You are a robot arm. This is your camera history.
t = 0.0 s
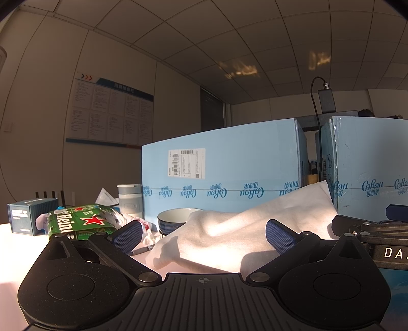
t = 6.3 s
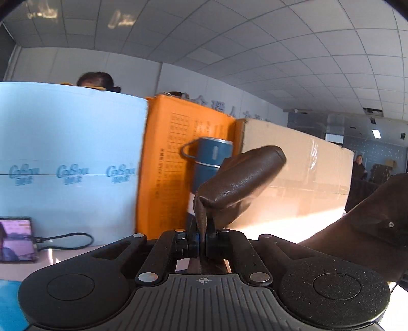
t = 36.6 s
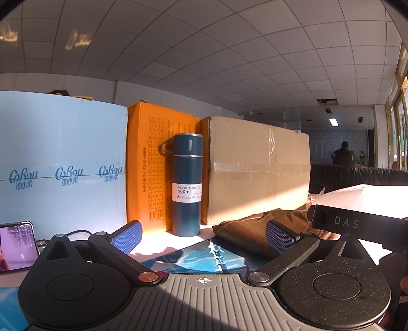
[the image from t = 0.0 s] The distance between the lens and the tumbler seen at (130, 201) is 0.52 m.
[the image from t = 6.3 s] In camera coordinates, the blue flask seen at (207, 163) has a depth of 0.33 m.
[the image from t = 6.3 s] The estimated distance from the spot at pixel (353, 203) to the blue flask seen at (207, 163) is 1.61 m.
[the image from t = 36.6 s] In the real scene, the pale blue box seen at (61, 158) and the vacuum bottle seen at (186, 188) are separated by 0.25 m, point to point.
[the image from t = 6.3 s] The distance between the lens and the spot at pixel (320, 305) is 0.04 m.
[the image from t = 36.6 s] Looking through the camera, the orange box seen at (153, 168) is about 0.39 m away.
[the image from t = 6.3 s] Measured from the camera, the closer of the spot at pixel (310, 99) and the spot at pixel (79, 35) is the spot at pixel (79, 35).
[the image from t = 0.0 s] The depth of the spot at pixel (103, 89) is 1.68 m.
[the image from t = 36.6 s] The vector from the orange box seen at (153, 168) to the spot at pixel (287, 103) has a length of 5.44 m.
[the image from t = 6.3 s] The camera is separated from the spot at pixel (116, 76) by 3.13 m.
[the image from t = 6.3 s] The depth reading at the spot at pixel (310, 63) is 2.44 m.
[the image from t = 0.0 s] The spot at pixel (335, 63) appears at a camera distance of 2.11 m.
